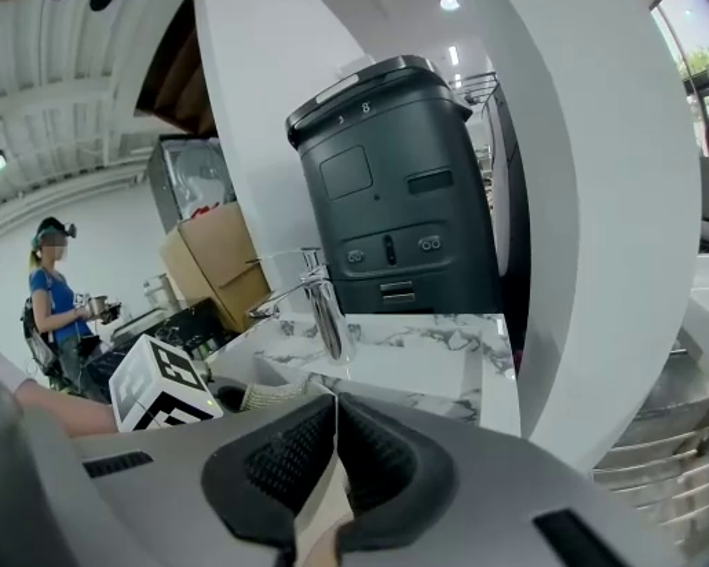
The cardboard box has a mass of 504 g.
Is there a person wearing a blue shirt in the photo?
Yes, a person in a blue shirt is visible.
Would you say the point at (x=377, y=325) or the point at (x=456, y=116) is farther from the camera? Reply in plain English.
I'd go with the point at (x=456, y=116).
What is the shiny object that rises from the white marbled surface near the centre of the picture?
It is a chrome faucet.
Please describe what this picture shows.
The picture shows a wide-angle view over a dark gripper towards a sink area with a chrome faucet, a large dark container behind it, and a person standing at the left of a white-walled room.
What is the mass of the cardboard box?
The mass of the cardboard box is 504 g.
